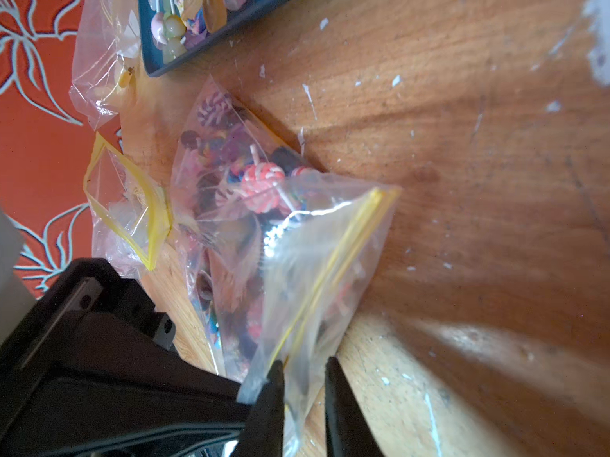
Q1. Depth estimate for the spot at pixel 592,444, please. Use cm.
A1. 6.5 cm

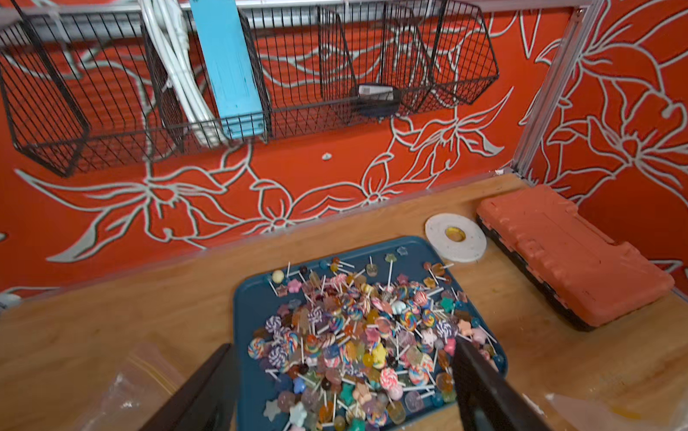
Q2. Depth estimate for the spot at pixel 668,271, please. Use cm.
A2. 60.5 cm

